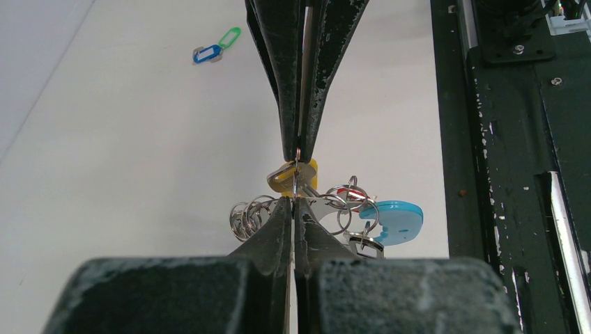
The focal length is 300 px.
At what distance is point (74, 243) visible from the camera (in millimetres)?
397

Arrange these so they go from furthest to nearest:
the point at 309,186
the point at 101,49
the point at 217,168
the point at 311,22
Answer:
1. the point at 101,49
2. the point at 217,168
3. the point at 309,186
4. the point at 311,22

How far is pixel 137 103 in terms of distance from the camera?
1.598 ft

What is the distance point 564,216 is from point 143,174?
0.484 metres

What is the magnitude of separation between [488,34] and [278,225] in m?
0.401

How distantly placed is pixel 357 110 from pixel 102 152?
38.5 cm

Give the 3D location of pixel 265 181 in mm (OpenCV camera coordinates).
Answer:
(-40, 15, 365)

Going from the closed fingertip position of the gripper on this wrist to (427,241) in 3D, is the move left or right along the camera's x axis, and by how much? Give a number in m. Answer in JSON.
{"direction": "right", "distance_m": 0.129}

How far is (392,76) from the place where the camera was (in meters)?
0.386

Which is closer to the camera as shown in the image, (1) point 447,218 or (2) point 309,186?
(2) point 309,186

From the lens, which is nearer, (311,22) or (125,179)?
(311,22)

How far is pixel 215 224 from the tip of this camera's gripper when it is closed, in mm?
234

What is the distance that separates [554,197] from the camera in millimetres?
279

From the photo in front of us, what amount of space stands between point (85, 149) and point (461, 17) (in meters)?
0.587

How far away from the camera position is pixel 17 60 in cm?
52.9

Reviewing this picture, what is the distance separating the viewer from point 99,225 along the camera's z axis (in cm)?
39.9

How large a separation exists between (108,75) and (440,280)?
64.6 centimetres

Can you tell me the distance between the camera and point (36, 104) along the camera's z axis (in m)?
0.551

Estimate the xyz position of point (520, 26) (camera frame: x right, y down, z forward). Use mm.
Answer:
(265, -171, 355)

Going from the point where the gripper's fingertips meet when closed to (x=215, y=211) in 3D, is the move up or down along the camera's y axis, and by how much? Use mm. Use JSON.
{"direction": "down", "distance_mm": 34}

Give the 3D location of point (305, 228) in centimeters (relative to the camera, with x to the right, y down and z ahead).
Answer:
(0.3, 2.0, 10.3)

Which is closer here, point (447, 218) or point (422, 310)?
point (422, 310)

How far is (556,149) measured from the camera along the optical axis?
297mm

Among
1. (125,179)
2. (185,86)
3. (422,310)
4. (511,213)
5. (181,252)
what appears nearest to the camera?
(422,310)

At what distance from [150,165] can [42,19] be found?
423 mm

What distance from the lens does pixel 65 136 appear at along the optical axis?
494mm

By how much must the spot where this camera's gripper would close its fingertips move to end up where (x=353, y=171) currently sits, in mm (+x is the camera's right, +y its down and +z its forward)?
(66, -15, 193)
